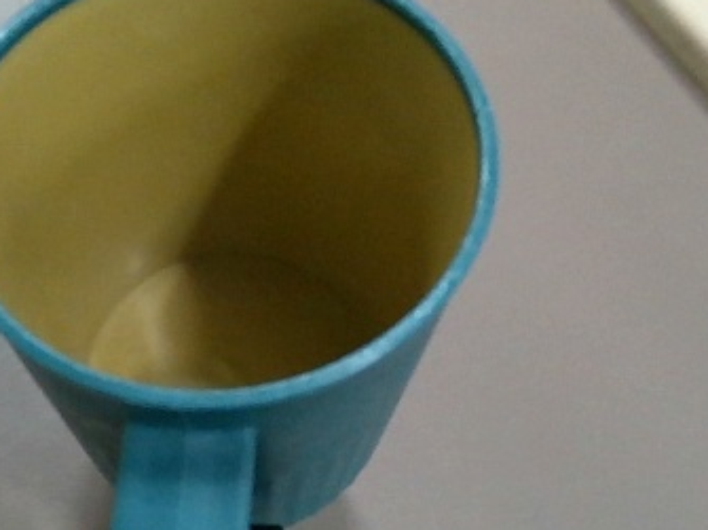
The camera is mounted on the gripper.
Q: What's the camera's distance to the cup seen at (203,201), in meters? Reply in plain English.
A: In camera coordinates, the cup seen at (203,201) has a depth of 0.187 m.
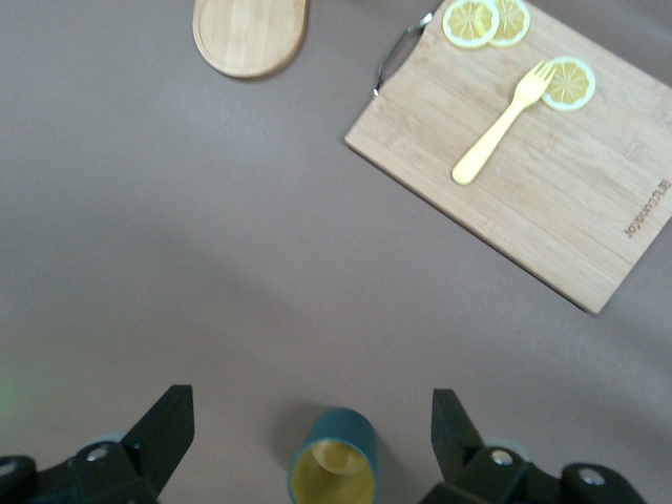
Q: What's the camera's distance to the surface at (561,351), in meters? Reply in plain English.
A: In camera coordinates, the surface at (561,351) has a depth of 0.436 m.
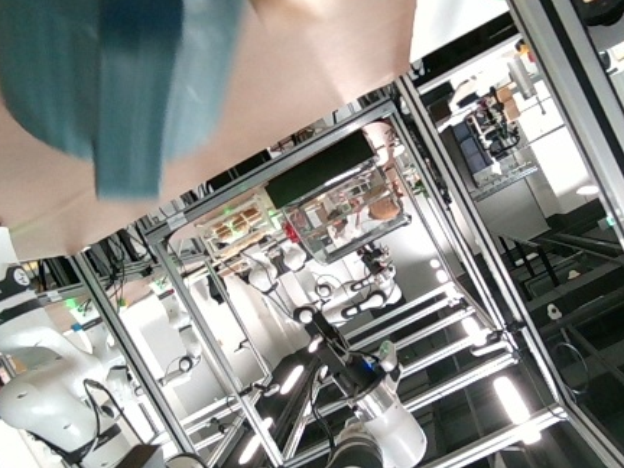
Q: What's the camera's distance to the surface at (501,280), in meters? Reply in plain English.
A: In camera coordinates, the surface at (501,280) has a depth of 1.634 m.
